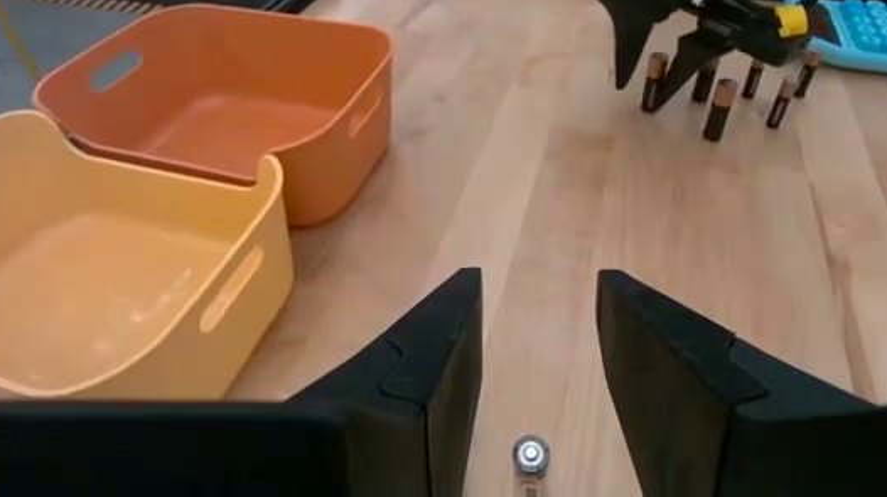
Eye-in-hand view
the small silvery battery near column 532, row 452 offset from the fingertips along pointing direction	7.0 cm
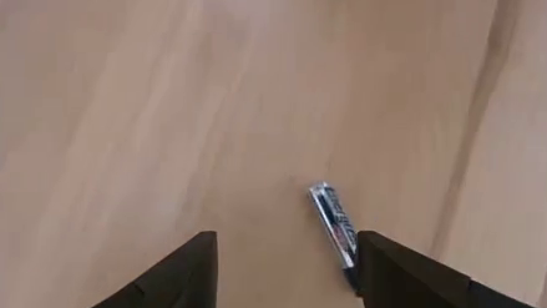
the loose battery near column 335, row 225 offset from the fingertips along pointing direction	3.8 cm
